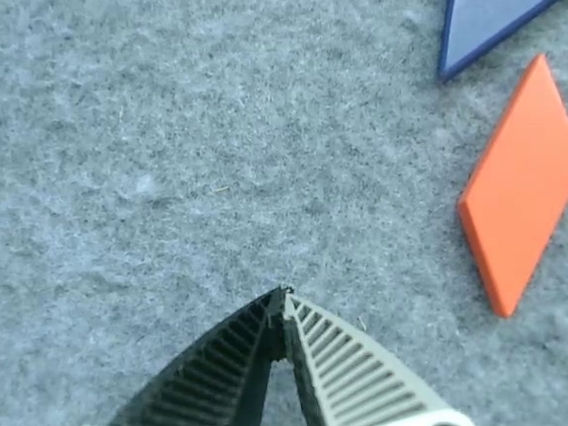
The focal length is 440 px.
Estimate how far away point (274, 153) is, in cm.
13.6
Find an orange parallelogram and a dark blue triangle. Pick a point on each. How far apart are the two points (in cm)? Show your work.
Orange parallelogram: pixel (523, 188), depth ≈ 12.2 cm
Dark blue triangle: pixel (481, 24), depth ≈ 12.7 cm
Offset across the image ≈ 4.8 cm
Depth offset = 12.7 - 12.2 = 0.5 cm
Total distance = sqrt(offset across the image^2 + depth offset^2) = sqrt(4.8^2 + 0.5^2) = 4.8 cm
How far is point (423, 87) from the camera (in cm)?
13.4
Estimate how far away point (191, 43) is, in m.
0.140
